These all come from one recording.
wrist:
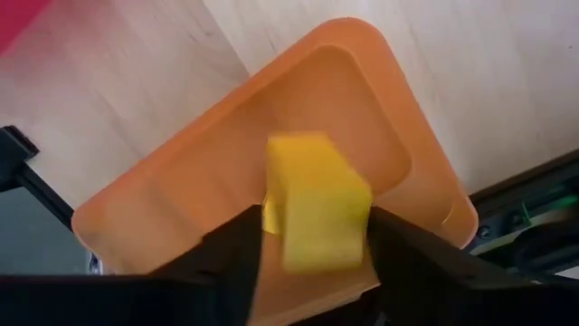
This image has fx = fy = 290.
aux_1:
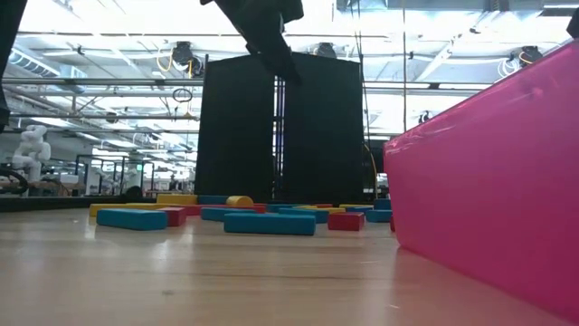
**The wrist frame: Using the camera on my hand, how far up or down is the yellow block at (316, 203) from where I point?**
Up: 0.9 cm

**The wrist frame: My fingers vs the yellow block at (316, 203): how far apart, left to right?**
Left: 0.2 cm

